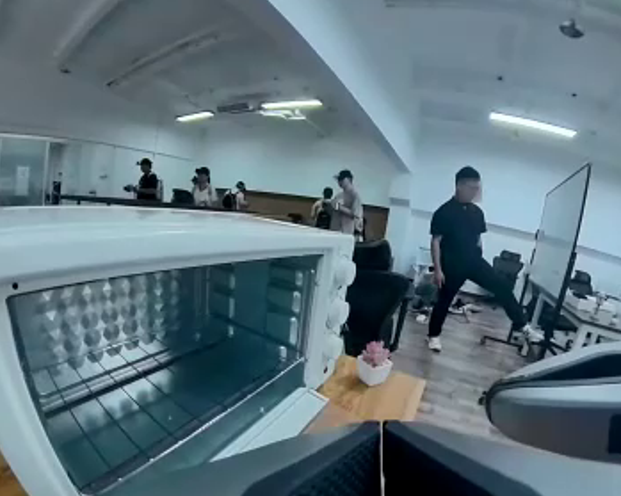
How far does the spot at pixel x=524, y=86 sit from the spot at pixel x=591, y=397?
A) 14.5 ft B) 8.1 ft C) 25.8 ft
A
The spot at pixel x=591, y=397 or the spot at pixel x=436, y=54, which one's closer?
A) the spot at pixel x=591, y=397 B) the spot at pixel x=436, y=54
A
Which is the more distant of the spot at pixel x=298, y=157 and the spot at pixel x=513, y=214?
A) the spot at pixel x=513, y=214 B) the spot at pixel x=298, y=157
B
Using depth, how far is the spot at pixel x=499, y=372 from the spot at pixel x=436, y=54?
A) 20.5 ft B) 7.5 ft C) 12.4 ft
C
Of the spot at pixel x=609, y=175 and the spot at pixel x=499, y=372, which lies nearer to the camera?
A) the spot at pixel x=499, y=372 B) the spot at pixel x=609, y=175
A
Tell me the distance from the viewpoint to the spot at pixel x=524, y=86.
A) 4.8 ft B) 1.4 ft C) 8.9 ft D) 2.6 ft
C
